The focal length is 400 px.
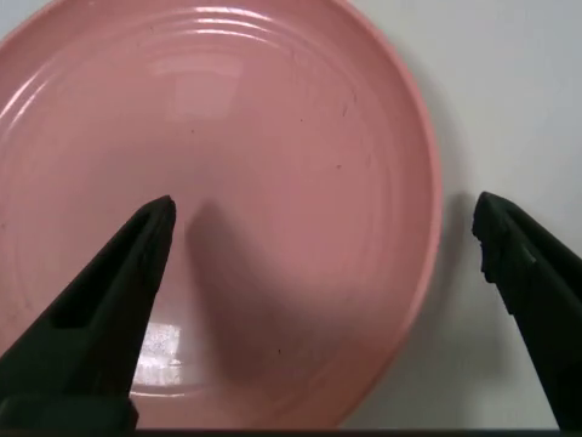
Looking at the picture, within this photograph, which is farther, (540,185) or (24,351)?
(540,185)

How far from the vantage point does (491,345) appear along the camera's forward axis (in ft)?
0.362

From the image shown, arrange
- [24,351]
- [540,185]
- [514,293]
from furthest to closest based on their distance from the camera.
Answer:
[540,185] → [514,293] → [24,351]

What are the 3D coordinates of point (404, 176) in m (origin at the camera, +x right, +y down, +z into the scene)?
(0.033, -0.012, 0.116)

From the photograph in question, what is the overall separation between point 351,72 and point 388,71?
0.041 ft

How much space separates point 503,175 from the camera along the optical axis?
12.3 cm

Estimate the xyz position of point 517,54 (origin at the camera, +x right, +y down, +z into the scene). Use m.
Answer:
(0.077, -0.056, 0.133)

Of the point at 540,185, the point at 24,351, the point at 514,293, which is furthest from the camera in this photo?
the point at 540,185

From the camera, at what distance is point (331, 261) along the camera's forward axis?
0.400ft

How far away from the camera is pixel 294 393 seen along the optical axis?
0.379ft

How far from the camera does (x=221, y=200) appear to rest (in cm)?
13.7

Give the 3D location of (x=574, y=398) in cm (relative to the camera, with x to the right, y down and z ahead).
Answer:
(5.6, 3.6, 7.6)

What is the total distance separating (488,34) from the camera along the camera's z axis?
0.447ft

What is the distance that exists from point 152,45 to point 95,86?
0.026m

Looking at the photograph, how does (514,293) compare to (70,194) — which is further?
(70,194)

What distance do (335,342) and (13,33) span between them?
15.1 centimetres

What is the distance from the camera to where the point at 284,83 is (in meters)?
0.135

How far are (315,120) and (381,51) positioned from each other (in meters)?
0.029

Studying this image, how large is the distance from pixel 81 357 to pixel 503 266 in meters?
0.098

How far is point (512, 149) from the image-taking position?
4.90 inches

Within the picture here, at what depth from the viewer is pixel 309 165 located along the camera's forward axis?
13.0cm

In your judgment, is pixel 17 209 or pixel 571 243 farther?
pixel 17 209

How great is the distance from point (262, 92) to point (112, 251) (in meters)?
0.075
